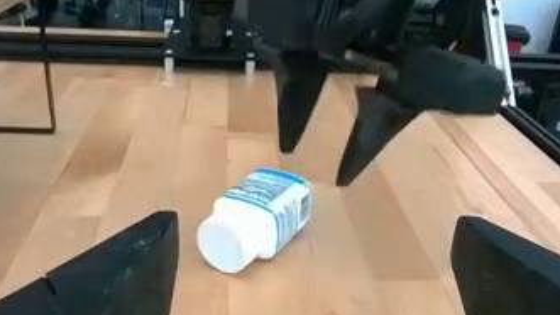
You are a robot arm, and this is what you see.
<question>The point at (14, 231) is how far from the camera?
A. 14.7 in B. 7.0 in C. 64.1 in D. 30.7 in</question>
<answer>A</answer>
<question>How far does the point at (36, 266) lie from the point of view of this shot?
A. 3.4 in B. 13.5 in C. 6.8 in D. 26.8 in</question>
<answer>B</answer>
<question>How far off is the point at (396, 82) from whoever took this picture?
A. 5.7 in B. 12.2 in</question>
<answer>B</answer>
